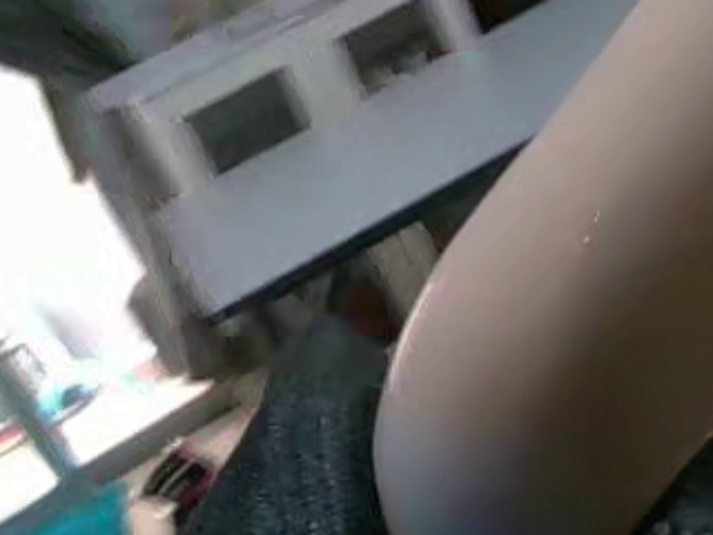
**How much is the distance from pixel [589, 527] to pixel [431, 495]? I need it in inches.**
0.5 inches

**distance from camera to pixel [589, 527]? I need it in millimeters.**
64 millimeters

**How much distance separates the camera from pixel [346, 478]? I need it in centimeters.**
6.0 centimeters

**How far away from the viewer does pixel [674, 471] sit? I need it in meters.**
0.062 meters

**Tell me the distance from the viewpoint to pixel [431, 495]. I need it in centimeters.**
6.5 centimeters

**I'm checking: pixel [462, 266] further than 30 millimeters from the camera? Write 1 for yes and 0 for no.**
1

